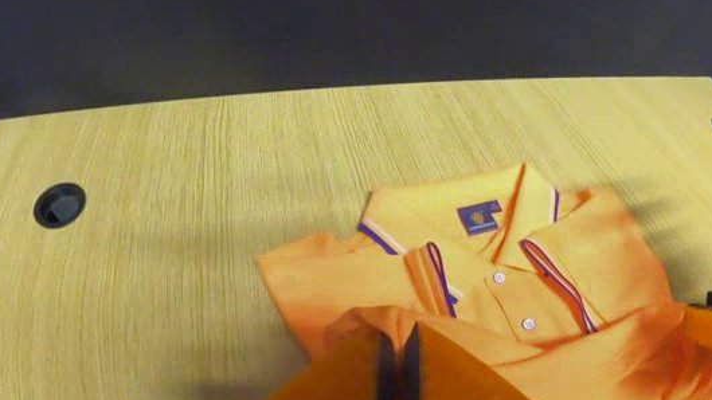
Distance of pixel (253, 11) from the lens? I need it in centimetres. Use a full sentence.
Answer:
Along the camera's viewing axis, pixel (253, 11) is 33.7cm out.
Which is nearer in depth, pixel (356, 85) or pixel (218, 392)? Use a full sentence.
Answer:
Between pixel (356, 85) and pixel (218, 392), the lens is nearest to pixel (218, 392).
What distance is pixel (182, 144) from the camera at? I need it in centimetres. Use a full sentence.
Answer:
Pixel (182, 144) sits 37.9cm from the camera.
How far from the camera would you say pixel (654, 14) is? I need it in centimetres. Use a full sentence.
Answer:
Pixel (654, 14) is at a depth of 40.5cm.
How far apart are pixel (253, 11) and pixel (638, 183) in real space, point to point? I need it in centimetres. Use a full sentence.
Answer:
Between pixel (253, 11) and pixel (638, 183), the distance is 42.9cm.
